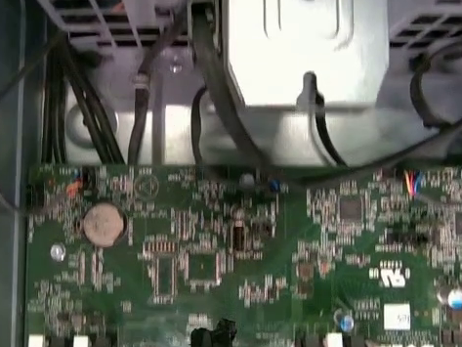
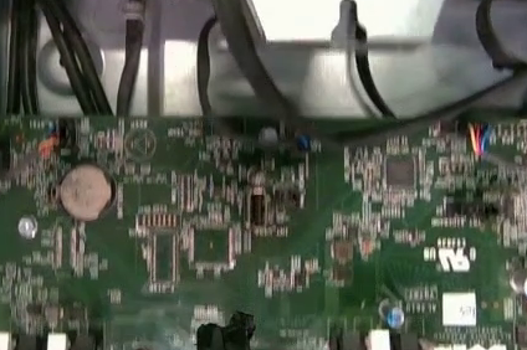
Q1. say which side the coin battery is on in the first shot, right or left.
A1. Left.

